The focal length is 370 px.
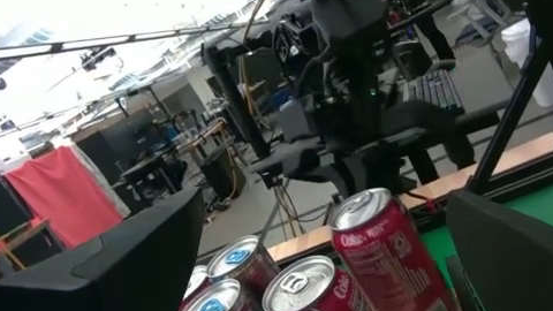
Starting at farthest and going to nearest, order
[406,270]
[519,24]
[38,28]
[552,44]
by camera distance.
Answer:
1. [38,28]
2. [519,24]
3. [552,44]
4. [406,270]

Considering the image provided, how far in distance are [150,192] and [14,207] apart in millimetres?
1569

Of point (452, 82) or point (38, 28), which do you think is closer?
point (452, 82)

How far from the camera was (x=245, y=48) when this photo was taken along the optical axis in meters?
1.218

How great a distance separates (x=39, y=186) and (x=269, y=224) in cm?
331.1

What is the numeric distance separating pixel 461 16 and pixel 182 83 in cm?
360.7

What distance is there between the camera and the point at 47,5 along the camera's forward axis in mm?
3626

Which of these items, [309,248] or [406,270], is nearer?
[406,270]

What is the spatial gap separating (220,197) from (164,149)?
36.35 inches

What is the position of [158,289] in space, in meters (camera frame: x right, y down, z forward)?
(-0.025, 0.028, 0.081)

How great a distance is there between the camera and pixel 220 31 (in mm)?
5064

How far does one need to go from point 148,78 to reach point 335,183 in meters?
5.127

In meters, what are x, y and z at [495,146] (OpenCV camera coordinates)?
(0.373, -0.015, 0.615)

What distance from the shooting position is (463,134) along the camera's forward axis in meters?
0.921

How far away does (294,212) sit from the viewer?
1.452 metres

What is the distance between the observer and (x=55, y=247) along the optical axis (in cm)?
430.2

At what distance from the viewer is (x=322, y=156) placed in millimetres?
384

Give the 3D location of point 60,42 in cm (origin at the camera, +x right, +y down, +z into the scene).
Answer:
(-214.9, -113.3, 374.0)

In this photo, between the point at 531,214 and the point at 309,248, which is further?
the point at 309,248

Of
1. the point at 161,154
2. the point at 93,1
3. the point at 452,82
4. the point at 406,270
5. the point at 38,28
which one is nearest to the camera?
the point at 406,270

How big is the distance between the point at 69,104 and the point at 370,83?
5324 mm

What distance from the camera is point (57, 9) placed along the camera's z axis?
3.715m

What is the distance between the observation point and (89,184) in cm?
535.2
